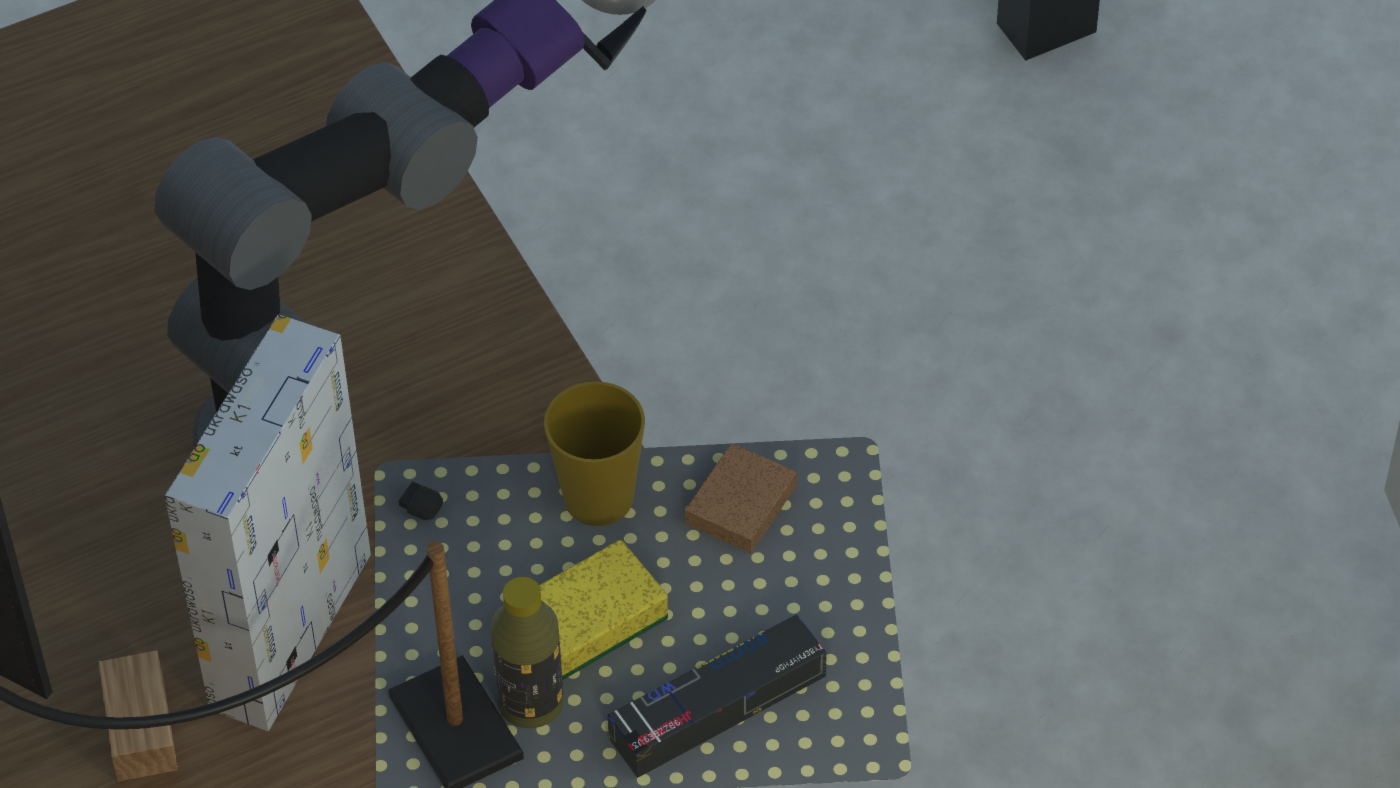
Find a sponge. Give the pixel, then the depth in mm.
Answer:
(603, 605), 3162 mm

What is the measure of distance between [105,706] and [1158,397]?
170.3 centimetres

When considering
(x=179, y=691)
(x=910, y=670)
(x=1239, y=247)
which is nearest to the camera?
(x=179, y=691)

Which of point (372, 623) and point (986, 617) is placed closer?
point (372, 623)

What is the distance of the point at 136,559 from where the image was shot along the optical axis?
3.239m

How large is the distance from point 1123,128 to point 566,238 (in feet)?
2.310

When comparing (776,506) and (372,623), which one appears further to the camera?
(776,506)

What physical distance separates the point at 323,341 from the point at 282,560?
0.599 ft

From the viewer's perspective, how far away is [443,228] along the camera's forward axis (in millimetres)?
3458

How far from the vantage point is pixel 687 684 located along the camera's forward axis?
3111 millimetres

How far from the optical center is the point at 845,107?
4725mm

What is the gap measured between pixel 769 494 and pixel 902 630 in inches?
40.73

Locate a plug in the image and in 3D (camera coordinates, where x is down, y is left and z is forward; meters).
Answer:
(421, 501), at (0.092, 0.237, 3.250)

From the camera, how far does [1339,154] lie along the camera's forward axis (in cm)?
466.9

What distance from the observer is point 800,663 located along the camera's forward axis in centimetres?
312.2

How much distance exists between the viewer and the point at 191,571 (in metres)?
2.979

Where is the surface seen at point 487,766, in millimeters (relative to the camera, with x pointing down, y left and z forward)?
(302, 172, 3093)

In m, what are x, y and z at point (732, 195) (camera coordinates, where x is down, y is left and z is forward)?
(-0.242, -0.040, 4.640)

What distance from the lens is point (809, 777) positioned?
3100 mm
